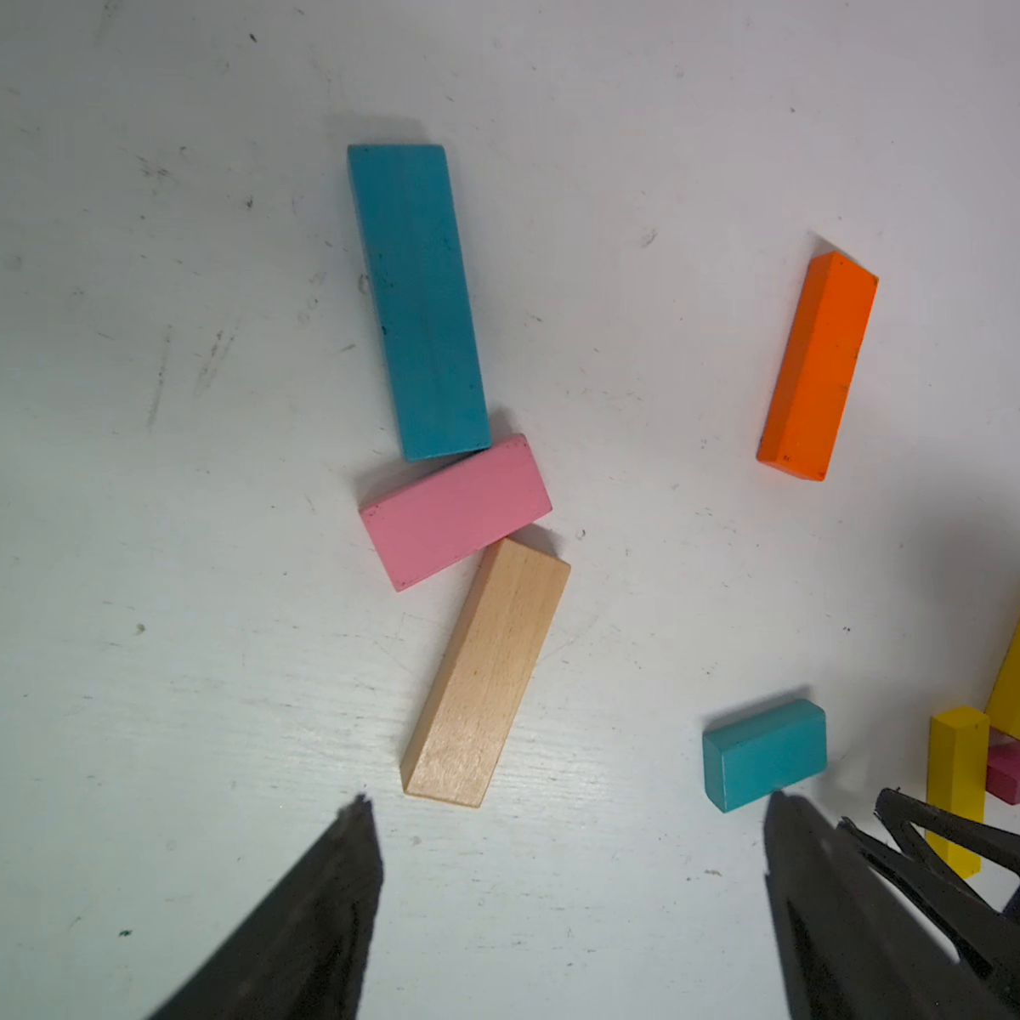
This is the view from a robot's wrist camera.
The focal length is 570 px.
the pink block at (469, 504) measured length: 58 mm
depth reading for the pink block at (469, 504): 192 mm
the pink block at (469, 504)_width: 28 mm
the long teal block at (401, 175)_width: 29 mm
the long teal block at (401, 175) range from camera: 175 mm
